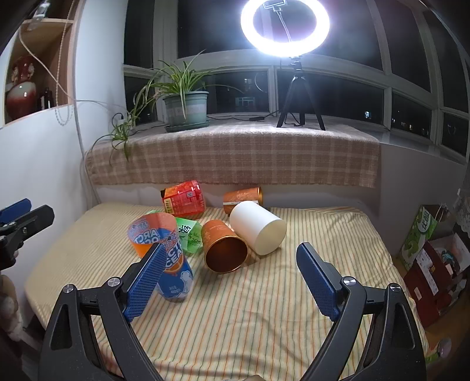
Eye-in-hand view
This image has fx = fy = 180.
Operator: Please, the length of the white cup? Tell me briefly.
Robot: The length of the white cup is about 110mm.
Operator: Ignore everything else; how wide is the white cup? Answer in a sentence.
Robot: A grasp on the white cup requires a jaw opening of about 65mm.
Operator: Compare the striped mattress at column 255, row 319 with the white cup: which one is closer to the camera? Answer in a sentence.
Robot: Of the striped mattress and the white cup, the camera is closer to the striped mattress.
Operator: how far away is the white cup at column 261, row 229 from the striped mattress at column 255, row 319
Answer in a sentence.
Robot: Going straight from the striped mattress at column 255, row 319 to the white cup at column 261, row 229 covers 138mm.
